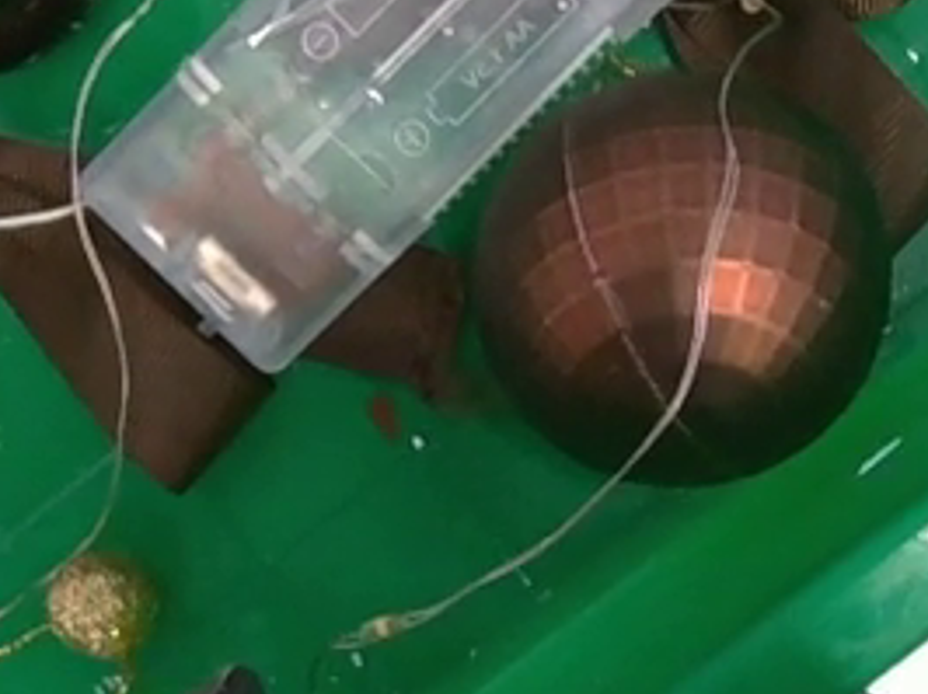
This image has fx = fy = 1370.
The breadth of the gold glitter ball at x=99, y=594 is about 1.4 centimetres.
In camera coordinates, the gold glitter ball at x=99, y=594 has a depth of 18.3 centimetres.
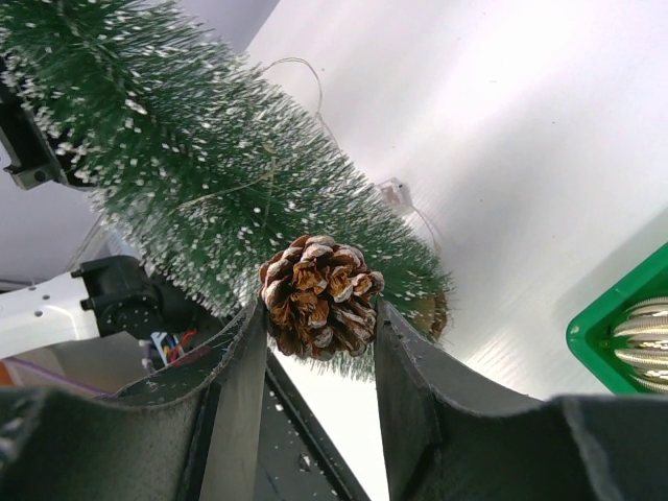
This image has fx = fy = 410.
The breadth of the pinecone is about 3.6 centimetres.
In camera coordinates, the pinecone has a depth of 13.0 centimetres.
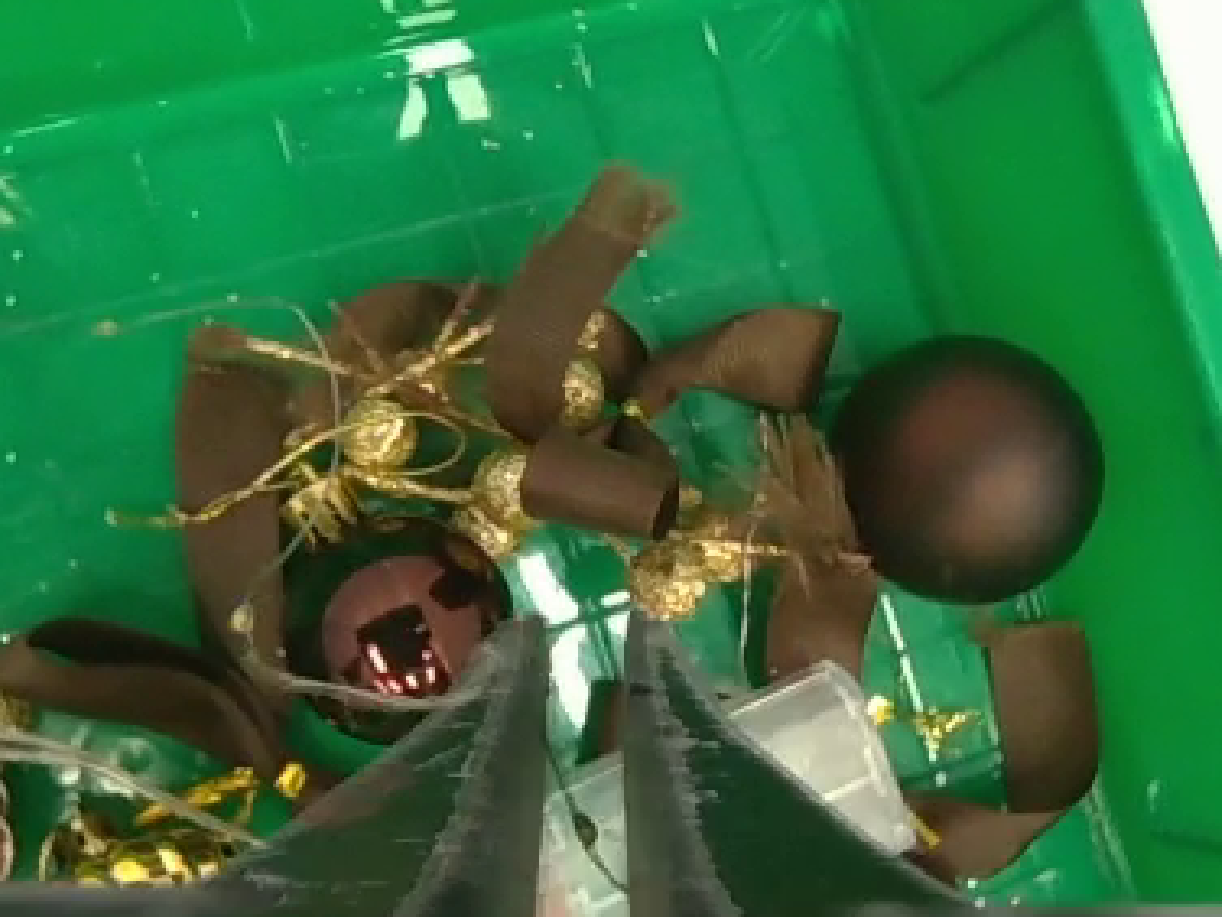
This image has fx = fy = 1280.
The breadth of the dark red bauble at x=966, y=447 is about 4.5 centimetres.
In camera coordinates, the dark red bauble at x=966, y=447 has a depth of 20.9 centimetres.
